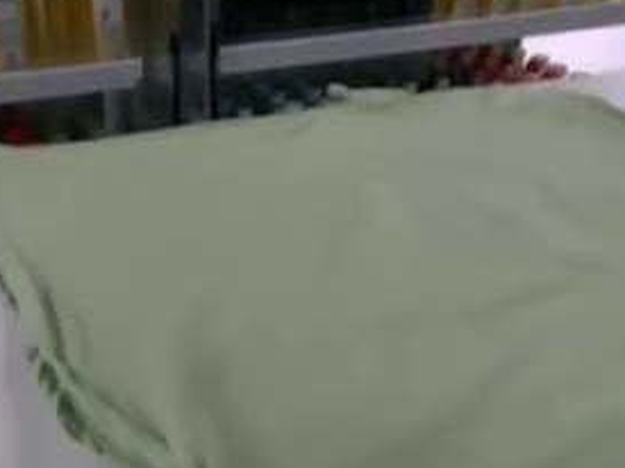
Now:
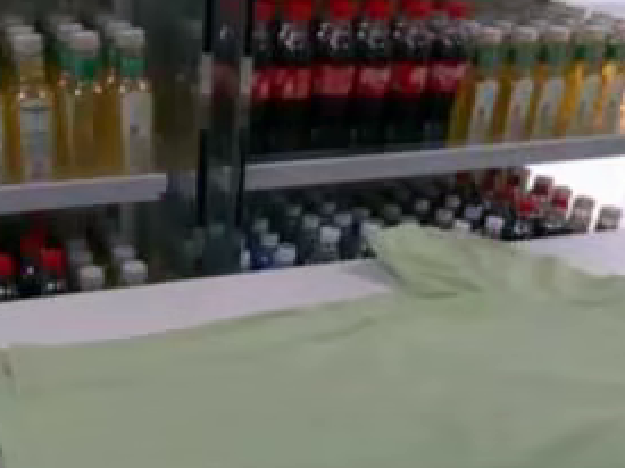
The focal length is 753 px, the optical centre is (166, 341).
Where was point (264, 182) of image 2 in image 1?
[240, 66]
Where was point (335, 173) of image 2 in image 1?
[314, 54]
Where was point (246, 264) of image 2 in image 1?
hidden
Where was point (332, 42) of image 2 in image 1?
out of view
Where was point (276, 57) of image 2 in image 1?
out of view
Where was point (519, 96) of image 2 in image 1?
out of view
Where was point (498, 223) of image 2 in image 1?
hidden
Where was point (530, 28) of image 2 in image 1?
out of view
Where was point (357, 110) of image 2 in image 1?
out of view
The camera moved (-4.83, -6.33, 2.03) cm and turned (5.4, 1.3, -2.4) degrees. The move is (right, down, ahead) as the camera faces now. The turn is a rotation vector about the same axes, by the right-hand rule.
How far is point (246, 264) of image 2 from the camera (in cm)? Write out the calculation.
Same point in image 1: hidden, so can't triangulate
Depth ≈ 123.9 cm
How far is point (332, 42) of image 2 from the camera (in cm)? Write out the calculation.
Same point in image 1: out of view, so can't triangulate
Depth ≈ 115.2 cm
